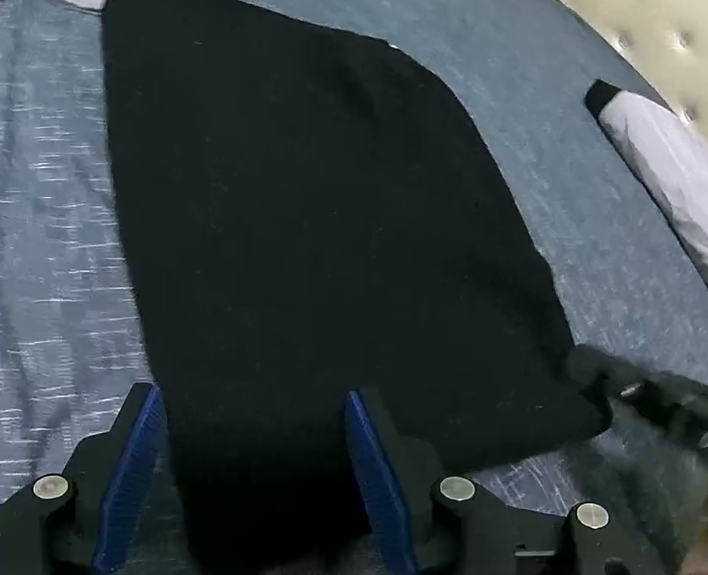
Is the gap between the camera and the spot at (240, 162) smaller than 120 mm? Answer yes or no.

no

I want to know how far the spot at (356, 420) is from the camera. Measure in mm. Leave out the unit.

109

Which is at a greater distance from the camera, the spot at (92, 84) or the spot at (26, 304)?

spot at (92, 84)

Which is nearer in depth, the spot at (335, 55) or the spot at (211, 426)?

spot at (211, 426)

